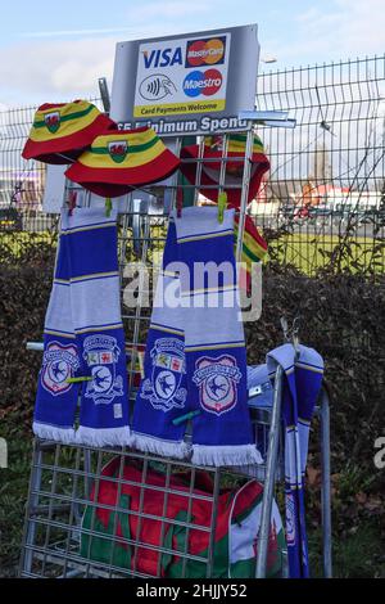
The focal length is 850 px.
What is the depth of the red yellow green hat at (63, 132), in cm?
353.1
